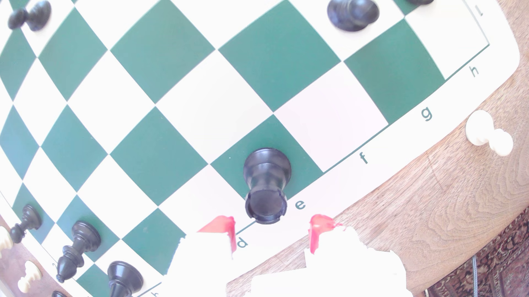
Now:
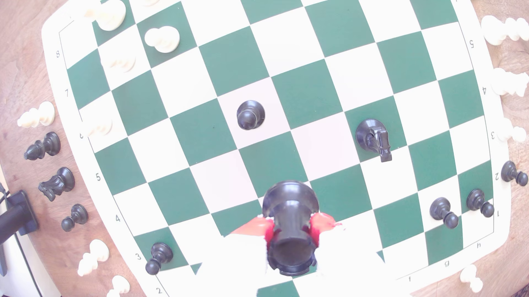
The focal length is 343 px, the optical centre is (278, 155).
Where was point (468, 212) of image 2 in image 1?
[417, 11]
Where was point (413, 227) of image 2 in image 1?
[316, 55]
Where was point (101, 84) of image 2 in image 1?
out of view
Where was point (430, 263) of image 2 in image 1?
[391, 120]
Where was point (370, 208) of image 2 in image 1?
[215, 45]
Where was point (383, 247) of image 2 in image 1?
[276, 106]
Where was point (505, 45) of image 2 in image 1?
out of view
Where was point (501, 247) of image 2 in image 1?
[516, 73]
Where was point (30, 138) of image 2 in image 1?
out of view
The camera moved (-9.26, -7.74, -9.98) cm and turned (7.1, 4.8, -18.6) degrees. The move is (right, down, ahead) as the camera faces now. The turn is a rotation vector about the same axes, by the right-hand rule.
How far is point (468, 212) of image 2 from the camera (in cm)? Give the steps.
Match in image 1: (417, 11)
Lens distortion: too large to triangulate
Estimated depth ~ 24.3 cm
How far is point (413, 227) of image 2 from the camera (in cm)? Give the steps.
Match in image 1: (316, 55)
Lens distortion: too large to triangulate
Estimated depth ~ 24.5 cm
